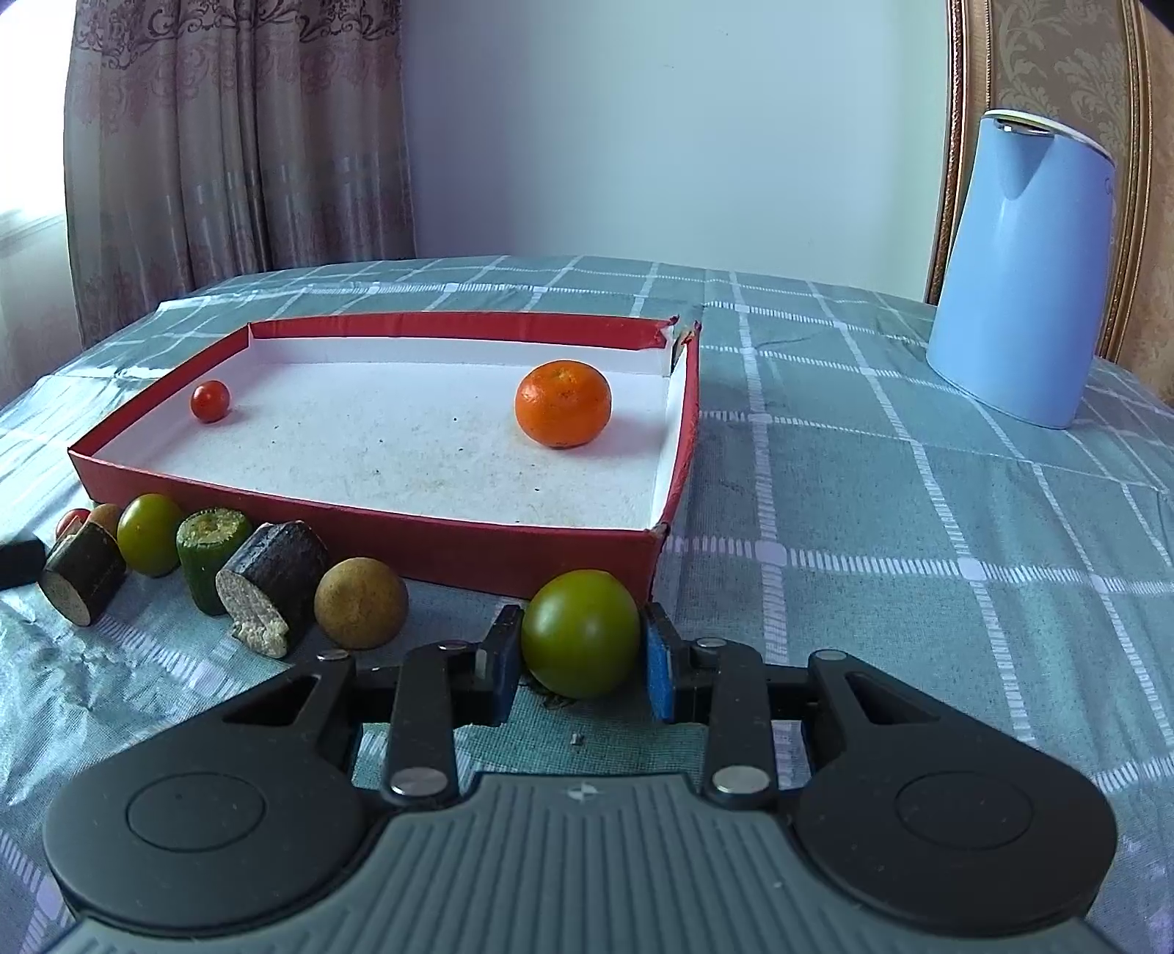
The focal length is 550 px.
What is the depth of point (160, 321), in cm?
52.4
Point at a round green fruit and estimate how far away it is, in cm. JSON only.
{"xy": [148, 525], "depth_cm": 17.2}
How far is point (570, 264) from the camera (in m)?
0.585
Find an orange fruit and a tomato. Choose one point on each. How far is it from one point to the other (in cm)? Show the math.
Orange fruit: pixel (564, 398), depth ~ 24.1 cm
Tomato: pixel (580, 624), depth ~ 12.2 cm
Offset in the image plane ~ 7.1 cm
Depth offset = 24.1 - 12.2 = 11.9 cm
Total distance = sqrt(offset in the image plane**2 + depth offset**2) = sqrt(7.1**2 + 11.9**2) = 13.9 cm
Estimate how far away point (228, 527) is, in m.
0.172
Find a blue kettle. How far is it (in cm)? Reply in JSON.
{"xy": [1017, 323], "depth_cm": 29.1}
